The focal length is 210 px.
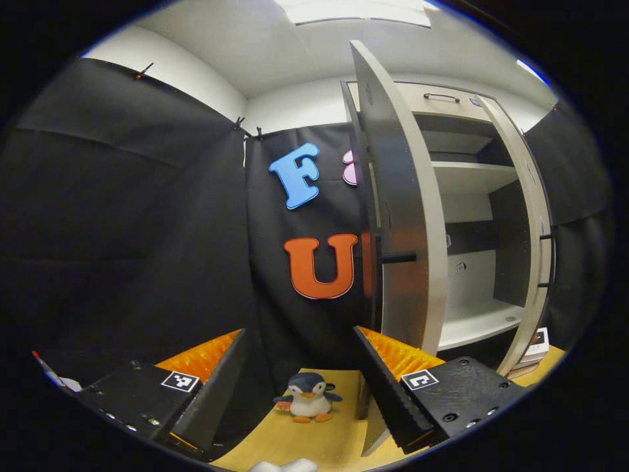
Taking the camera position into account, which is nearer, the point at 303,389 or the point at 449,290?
the point at 303,389

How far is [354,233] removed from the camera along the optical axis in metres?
0.975

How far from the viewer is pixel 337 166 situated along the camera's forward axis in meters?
1.006

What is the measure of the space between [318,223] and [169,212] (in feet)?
2.166

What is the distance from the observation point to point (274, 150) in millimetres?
1073

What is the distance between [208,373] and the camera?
0.078 metres

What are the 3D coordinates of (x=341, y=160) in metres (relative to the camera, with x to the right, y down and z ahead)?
(0.141, -0.439, 1.005)

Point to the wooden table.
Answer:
(333, 439)

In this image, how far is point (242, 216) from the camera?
98.1 cm

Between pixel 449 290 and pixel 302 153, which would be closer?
pixel 449 290

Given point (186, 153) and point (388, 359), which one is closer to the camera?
point (388, 359)

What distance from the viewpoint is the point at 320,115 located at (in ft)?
4.568

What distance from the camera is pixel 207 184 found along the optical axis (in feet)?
2.542

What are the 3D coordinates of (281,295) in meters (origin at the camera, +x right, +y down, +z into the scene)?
(-0.161, 0.338, 0.990)

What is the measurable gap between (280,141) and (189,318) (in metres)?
1.088

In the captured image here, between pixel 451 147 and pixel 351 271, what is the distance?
731 mm

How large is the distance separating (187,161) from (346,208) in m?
0.748

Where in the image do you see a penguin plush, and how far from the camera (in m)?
[306, 396], 0.438 m

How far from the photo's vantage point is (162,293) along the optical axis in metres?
0.524
